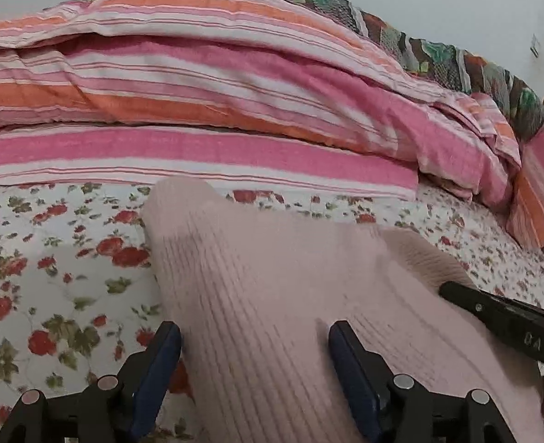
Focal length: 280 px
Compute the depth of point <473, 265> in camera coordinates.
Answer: 277 mm
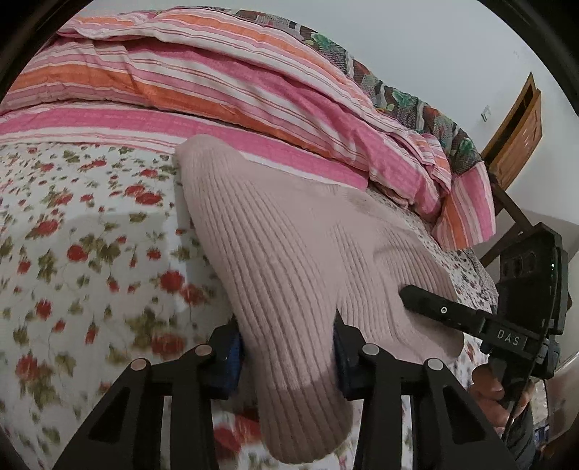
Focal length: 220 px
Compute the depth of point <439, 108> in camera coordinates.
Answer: 494 mm
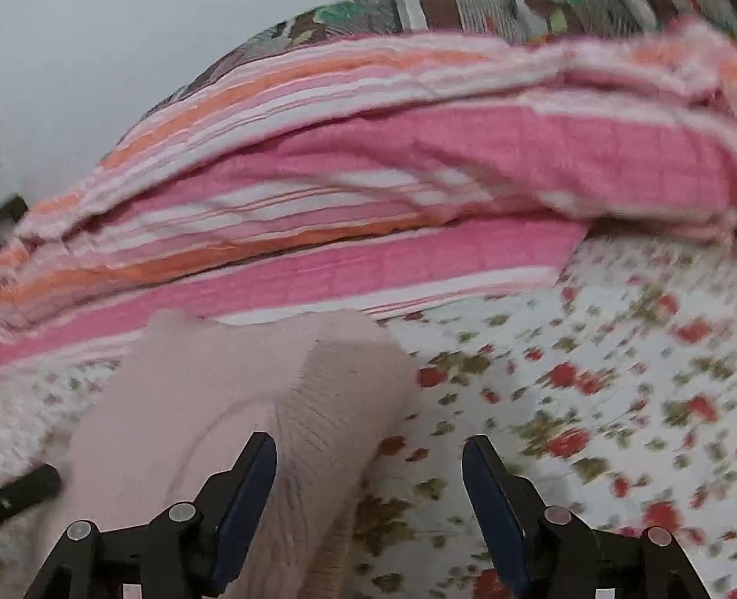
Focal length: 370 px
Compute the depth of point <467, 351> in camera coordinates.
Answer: 217 mm
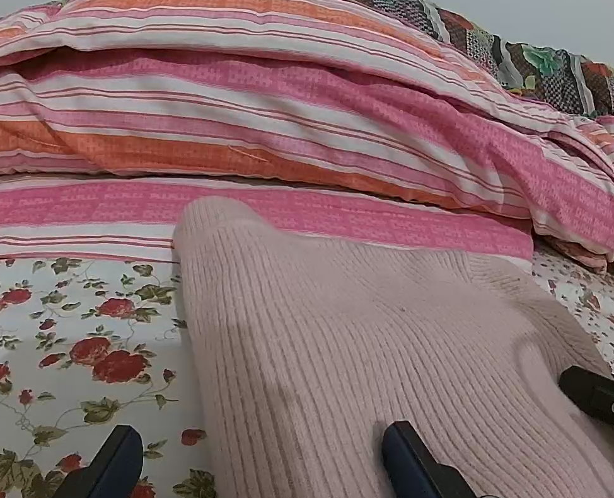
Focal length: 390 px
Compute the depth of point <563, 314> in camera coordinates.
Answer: 186 mm
